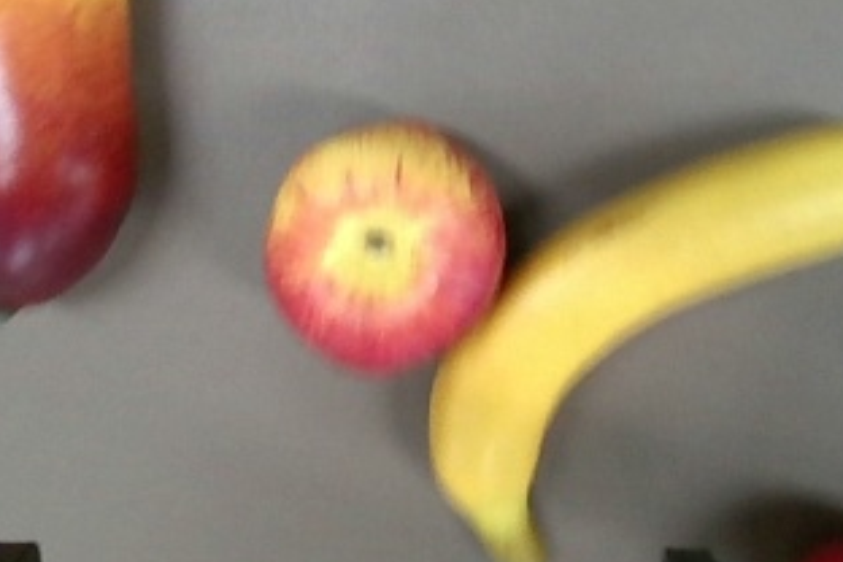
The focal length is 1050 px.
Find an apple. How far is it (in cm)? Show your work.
Location: (387, 217)
Endpoints: (276, 299), (496, 189)
Apparent size = sqrt((496 - 276)^2 + (299 - 189)^2) = 246 px
Real size: about 7.0 cm
Depth = focal length * real size / apparent size = 1050 * 7.0 / 246 = 29.9 cm
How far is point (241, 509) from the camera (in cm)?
37.3
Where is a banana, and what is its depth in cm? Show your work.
Location: (795, 198)
Endpoints: (446, 498), (840, 124)
Apparent size = sqrt((840 - 446)^2 + (498 - 124)^2) = 543 px
Real size: about 17.1 cm
Depth = focal length * real size / apparent size = 1050 * 17.1 / 543 = 33.1 cm
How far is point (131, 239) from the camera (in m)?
0.360
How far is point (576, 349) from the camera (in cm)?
32.0
